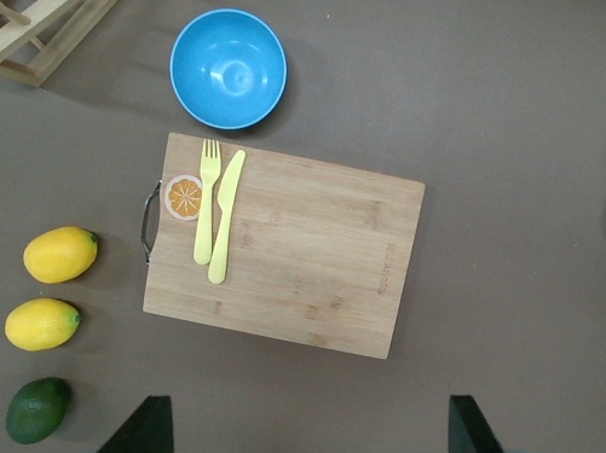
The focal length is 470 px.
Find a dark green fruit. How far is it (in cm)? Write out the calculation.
Position in the image: (38, 410)
Endpoints: (13, 398), (61, 422)
Size in pixels = sqrt((61 - 13)**2 + (422 - 398)**2) = 54 px
Physical size ~ 6.5 cm
Distance = focal length * physical size / size in pixels = 470 * 6.5 / 54 = 56.6 cm
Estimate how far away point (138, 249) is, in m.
0.610
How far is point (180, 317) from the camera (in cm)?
61.1
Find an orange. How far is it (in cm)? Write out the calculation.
Position in the image: (185, 187)
Endpoints: (183, 175), (183, 220)
Size in pixels = 220 - 175 = 45 px
Physical size ~ 5.6 cm
Distance = focal length * physical size / size in pixels = 470 * 5.6 / 45 = 58.5 cm
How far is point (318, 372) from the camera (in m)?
0.631
